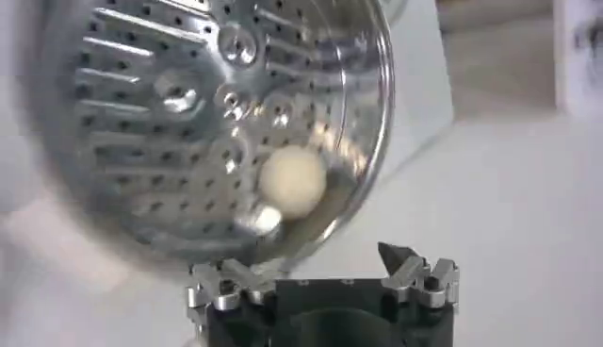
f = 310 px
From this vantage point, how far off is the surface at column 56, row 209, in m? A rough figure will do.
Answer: 0.19
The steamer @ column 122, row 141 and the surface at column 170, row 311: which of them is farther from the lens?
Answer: surface at column 170, row 311
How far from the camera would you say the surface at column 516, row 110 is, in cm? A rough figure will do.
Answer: 69
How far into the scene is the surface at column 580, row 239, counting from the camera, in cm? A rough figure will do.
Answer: 39
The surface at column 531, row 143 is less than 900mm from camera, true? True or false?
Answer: true
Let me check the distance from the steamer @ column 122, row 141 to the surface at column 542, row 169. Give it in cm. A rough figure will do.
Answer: 62
